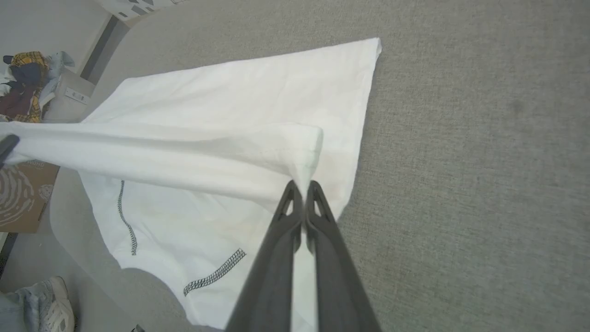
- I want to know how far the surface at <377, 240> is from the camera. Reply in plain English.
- It's roughly 14.6 cm from the lens.
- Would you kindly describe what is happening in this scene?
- A dark two-fingered gripper is holding part of a white garment with dark zigzag-like stitching, and a fold of the fabric is lifted above a grey surface. At the left edge, part of another dark gripper seems to be at the other end of the fold. Some colourful fabric, boxes and part of a person's shoe can be seen in the background.
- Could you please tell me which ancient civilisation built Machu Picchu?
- The Inca civilisation
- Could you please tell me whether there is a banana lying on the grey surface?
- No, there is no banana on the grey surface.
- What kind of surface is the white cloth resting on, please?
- A grey, fabric-textured surface
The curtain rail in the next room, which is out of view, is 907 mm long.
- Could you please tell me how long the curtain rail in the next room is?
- The curtain rail in the next room is 907 mm long.
